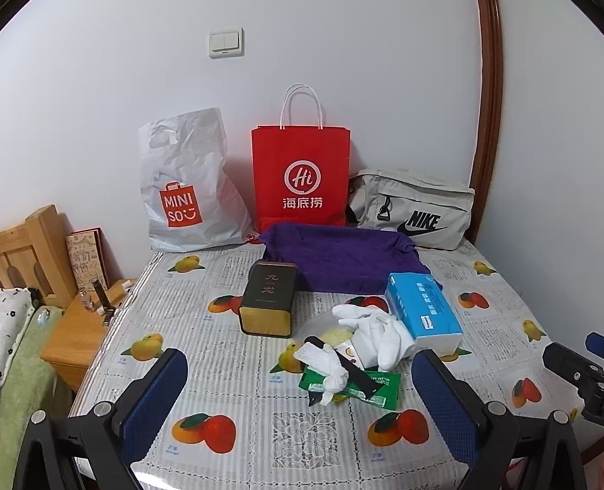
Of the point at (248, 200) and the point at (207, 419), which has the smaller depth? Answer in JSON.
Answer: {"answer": "point at (207, 419)"}
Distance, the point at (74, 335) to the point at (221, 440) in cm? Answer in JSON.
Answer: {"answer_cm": 65.8}
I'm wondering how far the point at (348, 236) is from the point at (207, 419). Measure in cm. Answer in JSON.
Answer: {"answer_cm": 51.7}
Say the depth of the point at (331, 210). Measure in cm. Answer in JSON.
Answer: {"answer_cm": 67.3}
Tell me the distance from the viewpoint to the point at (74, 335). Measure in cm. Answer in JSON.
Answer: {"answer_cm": 55.0}
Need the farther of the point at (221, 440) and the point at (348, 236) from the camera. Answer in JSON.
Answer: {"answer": "point at (348, 236)"}
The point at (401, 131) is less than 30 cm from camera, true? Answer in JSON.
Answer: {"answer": false}
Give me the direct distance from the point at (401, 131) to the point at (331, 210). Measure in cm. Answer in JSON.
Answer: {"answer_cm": 33.3}
